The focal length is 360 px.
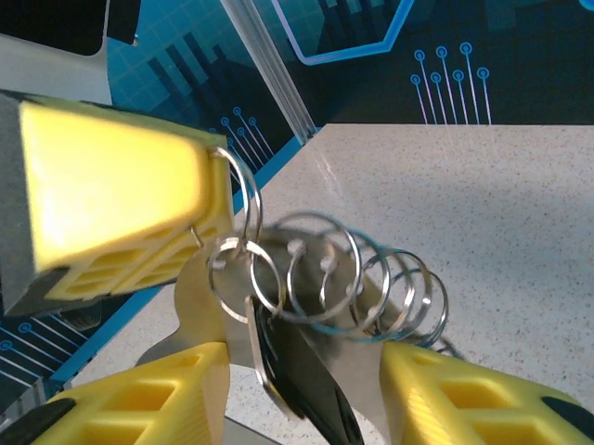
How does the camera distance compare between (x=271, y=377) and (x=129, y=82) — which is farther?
(x=129, y=82)

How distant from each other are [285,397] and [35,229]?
0.216 feet

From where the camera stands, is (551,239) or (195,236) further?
(551,239)

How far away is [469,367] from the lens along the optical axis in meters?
0.074

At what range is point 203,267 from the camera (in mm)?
95

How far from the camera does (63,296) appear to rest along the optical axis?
9.4cm

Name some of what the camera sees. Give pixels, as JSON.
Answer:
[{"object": "thin wire ring", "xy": [243, 199]}]

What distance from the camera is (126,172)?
71 millimetres

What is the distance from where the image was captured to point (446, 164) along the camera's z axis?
54.3 centimetres

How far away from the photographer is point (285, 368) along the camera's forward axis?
9.1 cm

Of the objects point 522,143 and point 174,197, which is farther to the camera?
point 522,143

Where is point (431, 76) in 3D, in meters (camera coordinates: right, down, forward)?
(0.211, -0.238, 0.573)

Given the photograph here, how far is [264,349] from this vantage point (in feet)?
0.289

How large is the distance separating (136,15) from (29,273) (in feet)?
0.361

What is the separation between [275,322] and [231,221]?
2.9 centimetres

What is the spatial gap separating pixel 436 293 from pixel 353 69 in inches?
18.00

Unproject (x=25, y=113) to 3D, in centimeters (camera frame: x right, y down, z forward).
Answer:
(-5.3, -2.2, 7.0)

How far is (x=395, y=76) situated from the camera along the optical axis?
61.7 centimetres
